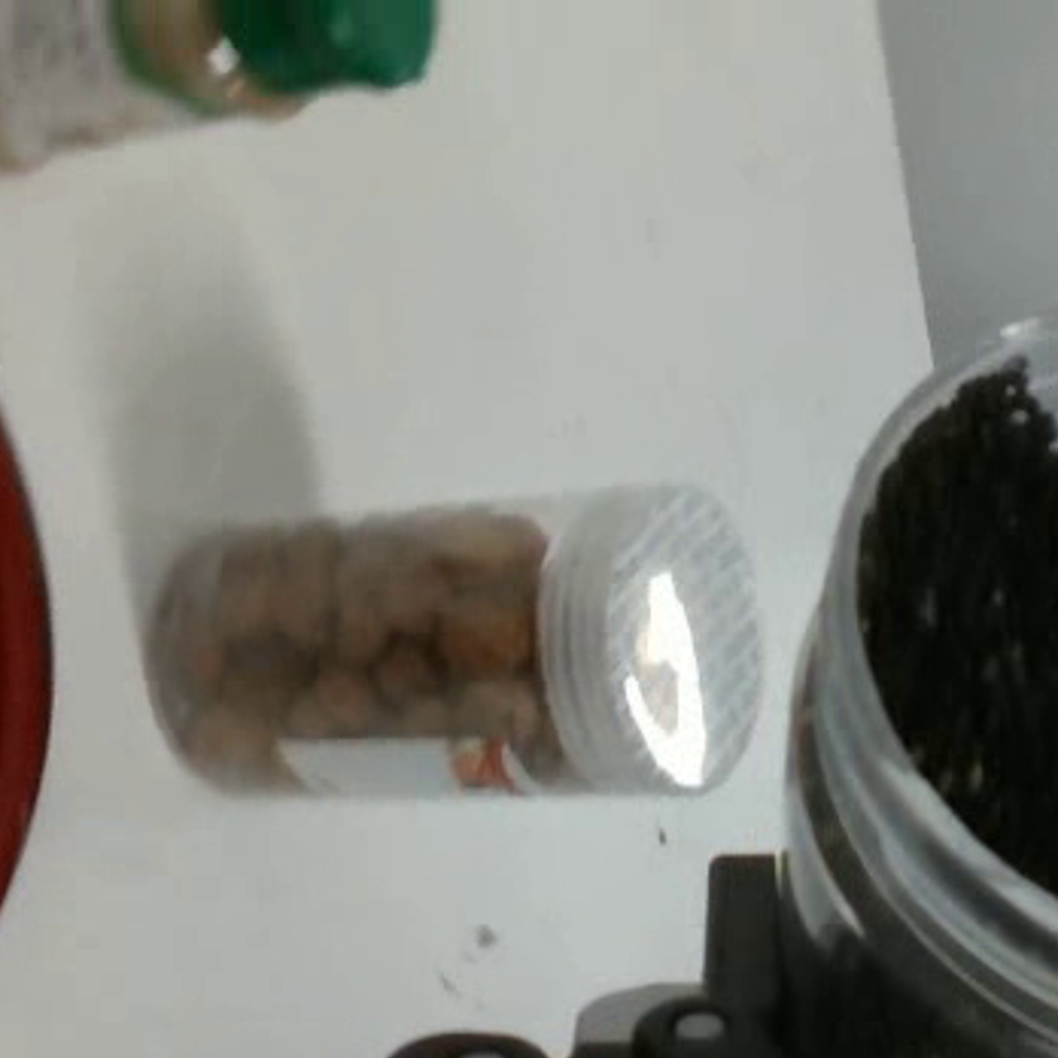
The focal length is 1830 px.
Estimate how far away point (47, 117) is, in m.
0.342
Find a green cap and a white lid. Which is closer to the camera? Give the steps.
Green cap: pixel (314, 47), depth ≈ 31.6 cm
White lid: pixel (652, 636), depth ≈ 36.1 cm
Depths: 31.6 < 36.1
Closer to the camera: green cap
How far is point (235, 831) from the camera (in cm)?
42.5
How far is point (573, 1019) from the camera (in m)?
0.544
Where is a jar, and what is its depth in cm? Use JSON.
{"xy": [551, 646], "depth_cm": 35.6}
